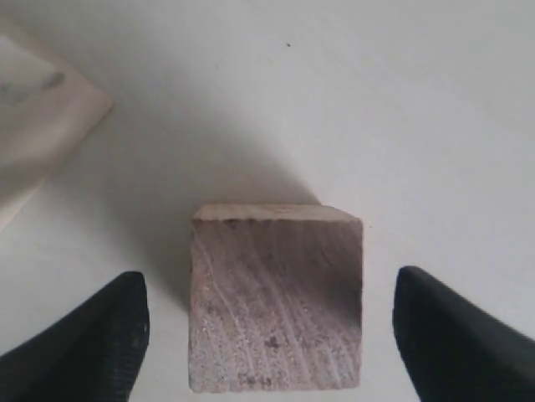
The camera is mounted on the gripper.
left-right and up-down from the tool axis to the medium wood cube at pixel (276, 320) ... Right by 0.1 cm and down by 0.2 cm
